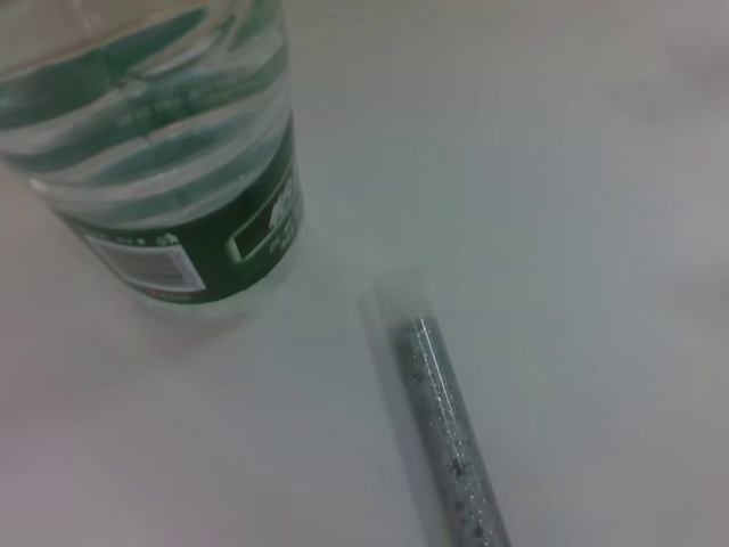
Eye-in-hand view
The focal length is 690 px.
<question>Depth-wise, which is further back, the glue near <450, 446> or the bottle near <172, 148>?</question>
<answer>glue</answer>
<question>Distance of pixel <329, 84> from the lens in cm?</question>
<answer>24.2</answer>
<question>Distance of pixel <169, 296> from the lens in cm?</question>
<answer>18.1</answer>
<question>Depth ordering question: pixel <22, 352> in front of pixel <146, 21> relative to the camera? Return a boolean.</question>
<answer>False</answer>
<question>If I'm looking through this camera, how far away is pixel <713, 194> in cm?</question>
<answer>23.2</answer>
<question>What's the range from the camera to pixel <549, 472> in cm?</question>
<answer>20.1</answer>
